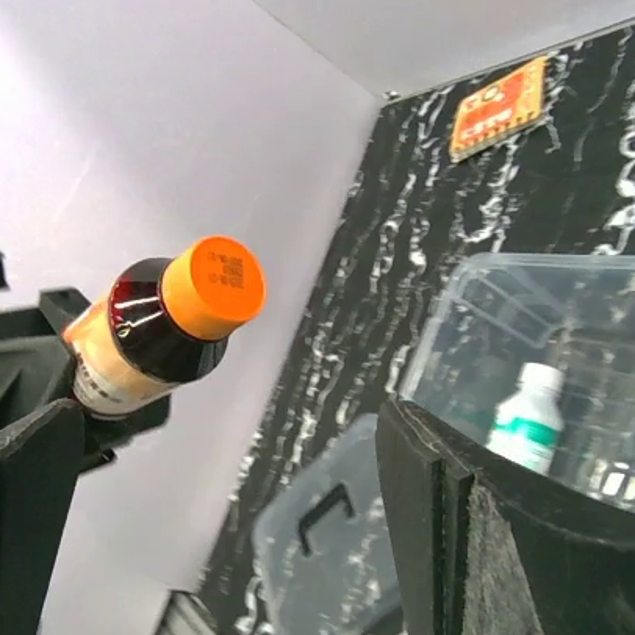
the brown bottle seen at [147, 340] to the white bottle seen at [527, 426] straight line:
34.5 cm
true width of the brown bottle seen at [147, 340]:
4.2 cm
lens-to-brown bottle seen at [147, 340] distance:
19.1 cm
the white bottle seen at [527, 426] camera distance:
44.3 cm
